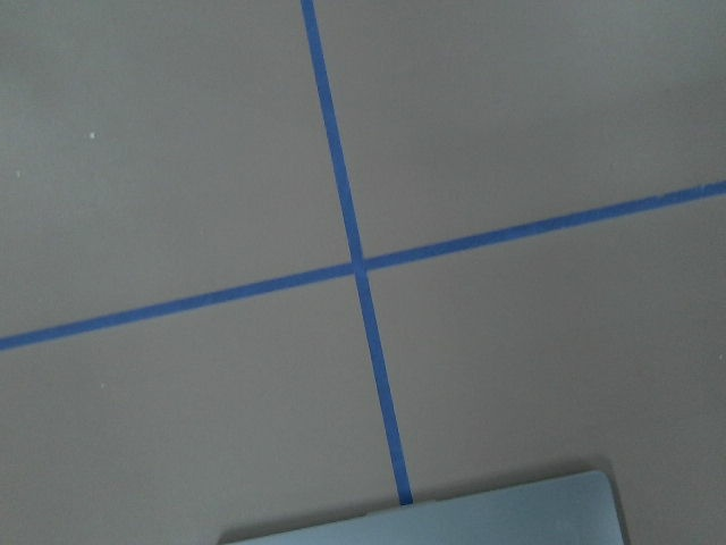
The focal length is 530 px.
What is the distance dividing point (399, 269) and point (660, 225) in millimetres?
201

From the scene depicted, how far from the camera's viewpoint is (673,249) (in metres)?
0.399

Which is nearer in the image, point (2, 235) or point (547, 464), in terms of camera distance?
point (547, 464)

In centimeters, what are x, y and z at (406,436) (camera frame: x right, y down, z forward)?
(3.3, 12.4, 40.3)

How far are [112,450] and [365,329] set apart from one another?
22.3cm

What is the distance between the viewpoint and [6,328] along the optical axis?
1.417ft

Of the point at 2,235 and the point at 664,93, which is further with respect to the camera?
the point at 2,235

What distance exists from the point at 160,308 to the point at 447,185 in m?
0.249

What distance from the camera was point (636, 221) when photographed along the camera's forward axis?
0.402m

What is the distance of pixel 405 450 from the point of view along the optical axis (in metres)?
0.402

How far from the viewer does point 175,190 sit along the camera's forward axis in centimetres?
42.7

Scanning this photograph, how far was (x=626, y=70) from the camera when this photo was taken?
410mm

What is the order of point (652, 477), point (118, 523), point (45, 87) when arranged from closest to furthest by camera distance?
1. point (652, 477)
2. point (118, 523)
3. point (45, 87)

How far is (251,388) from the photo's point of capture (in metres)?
0.414

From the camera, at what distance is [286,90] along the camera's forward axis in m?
0.425

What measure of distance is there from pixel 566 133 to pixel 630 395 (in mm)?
205

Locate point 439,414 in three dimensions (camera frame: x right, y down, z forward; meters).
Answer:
(0.058, 0.107, 0.402)

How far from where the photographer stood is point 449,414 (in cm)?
40.1

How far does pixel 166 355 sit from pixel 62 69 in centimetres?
25.5

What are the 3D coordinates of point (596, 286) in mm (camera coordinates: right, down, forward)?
(177, 9, 400)

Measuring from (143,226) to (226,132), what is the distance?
102 millimetres

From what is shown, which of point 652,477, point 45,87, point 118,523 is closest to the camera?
point 652,477
